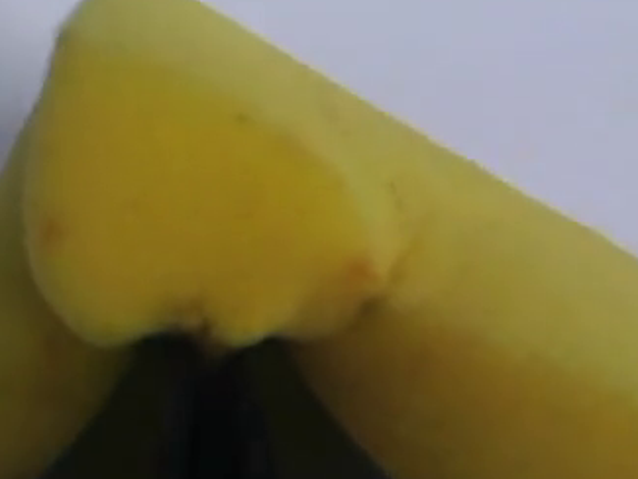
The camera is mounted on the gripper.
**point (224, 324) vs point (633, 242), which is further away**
point (633, 242)

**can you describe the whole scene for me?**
it's a blurry close-up of something yellow with a smooth, rounded part in front and a few brownish marks. dark shapes, probably the gripper, come up from the bottom edge. the background is a plain pale grey or lilac surface.

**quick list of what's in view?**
something yellow, dark gripper-like parts, pale background

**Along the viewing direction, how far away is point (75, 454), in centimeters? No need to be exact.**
8 cm

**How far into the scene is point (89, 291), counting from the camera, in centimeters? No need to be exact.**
12 cm

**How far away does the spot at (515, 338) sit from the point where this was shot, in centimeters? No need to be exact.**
13 cm

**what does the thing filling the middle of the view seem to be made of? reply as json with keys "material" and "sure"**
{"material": "unclear, maybe something soft or fruit-like with a smooth surface", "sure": false}

